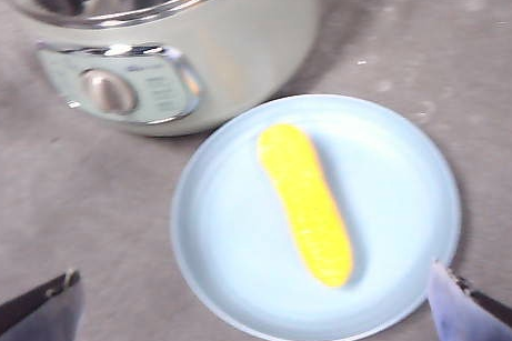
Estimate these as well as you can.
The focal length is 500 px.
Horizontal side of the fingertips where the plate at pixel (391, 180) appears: right
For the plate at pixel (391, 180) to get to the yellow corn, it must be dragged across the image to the left.
